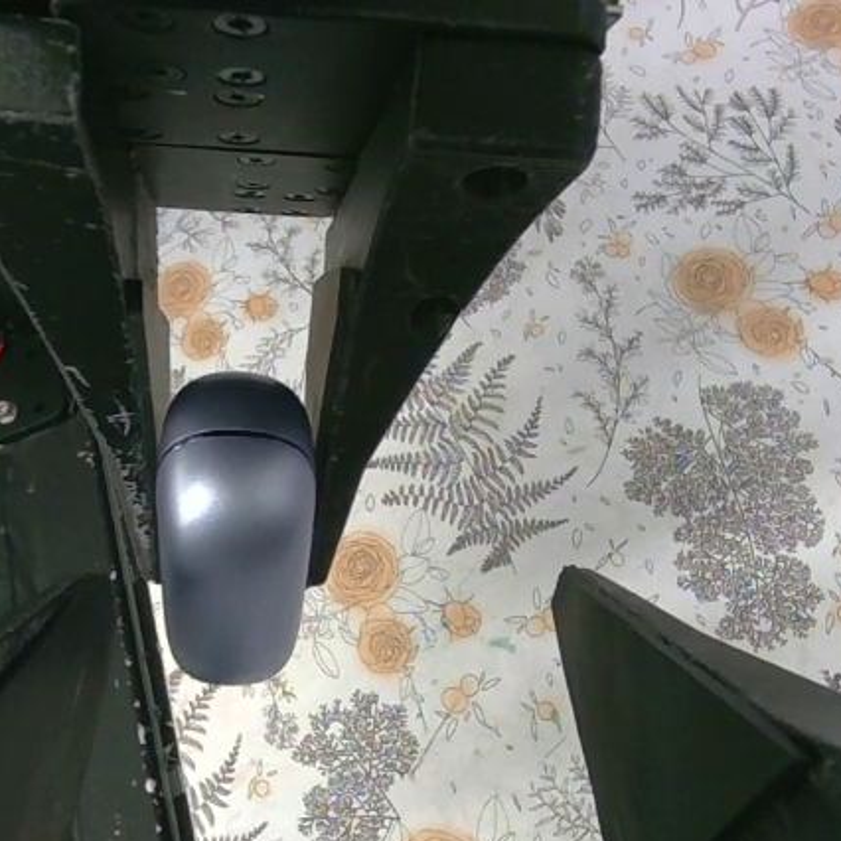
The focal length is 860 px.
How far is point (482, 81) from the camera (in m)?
0.095
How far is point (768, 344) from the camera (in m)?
0.427
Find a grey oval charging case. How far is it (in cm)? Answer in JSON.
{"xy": [233, 474], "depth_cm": 13.8}
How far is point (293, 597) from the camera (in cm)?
15.2
